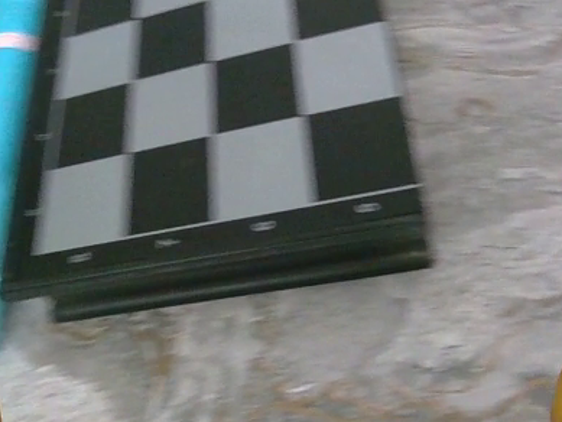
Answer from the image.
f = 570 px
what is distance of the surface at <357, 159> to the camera 21.6 cm.
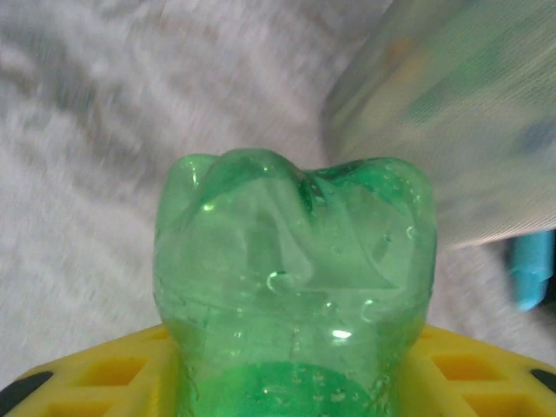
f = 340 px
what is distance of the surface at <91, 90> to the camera 25.3 cm.
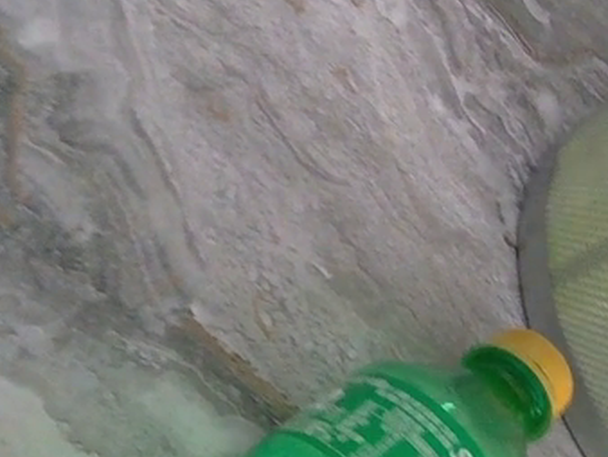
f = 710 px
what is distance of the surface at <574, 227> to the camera 26.3 cm.
